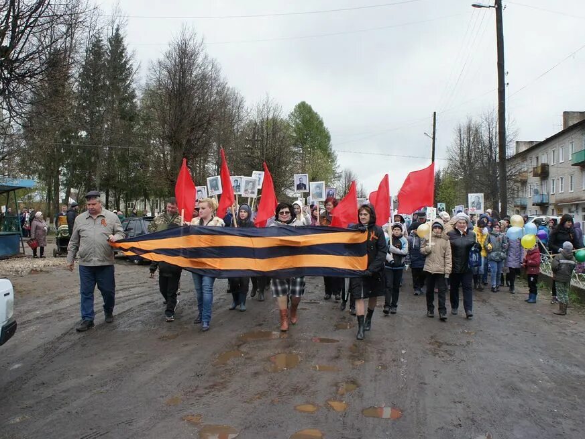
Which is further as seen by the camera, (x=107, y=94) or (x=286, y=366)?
(x=107, y=94)

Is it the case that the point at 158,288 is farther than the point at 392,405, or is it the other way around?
the point at 158,288

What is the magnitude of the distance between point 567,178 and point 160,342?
52231 mm

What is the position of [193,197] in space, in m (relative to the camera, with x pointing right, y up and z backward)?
(-1.84, 0.42, -8.82)

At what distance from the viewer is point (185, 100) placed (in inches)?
991

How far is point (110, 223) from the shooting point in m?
7.28

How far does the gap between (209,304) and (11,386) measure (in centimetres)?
274

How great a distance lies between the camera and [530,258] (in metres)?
10.8

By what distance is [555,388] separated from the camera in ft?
16.2

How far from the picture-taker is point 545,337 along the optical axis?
7167mm

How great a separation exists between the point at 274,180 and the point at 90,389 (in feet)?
87.5

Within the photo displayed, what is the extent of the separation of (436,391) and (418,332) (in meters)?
2.49

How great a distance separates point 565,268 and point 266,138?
977 inches

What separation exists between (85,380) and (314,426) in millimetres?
2663

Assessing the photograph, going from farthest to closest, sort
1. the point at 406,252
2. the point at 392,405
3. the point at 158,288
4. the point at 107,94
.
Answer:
the point at 107,94, the point at 158,288, the point at 406,252, the point at 392,405

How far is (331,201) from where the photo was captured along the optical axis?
10688mm

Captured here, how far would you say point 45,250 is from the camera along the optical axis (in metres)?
22.1

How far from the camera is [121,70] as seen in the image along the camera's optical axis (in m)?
39.6

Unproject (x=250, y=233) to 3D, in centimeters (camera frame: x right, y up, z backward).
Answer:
(-64, -22, -727)

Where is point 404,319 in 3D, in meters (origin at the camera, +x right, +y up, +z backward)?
(1.94, -1.72, -8.16)

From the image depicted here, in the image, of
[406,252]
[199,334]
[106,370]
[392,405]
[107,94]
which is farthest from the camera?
[107,94]

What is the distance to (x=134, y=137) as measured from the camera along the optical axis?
132 ft

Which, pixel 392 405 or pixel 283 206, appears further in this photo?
pixel 283 206
